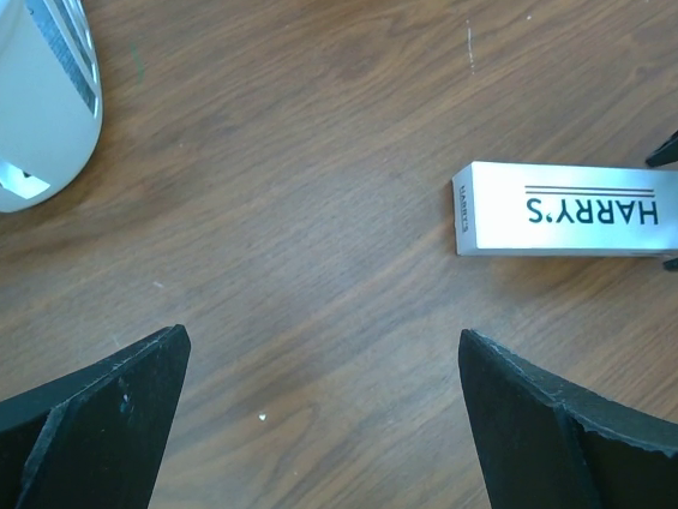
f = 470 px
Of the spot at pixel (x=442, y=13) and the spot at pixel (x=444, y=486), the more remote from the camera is the spot at pixel (x=442, y=13).
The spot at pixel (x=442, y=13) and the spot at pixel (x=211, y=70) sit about 18cm from each other.
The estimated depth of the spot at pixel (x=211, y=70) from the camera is 32cm.
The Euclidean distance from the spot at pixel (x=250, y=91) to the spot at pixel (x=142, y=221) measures 11cm.
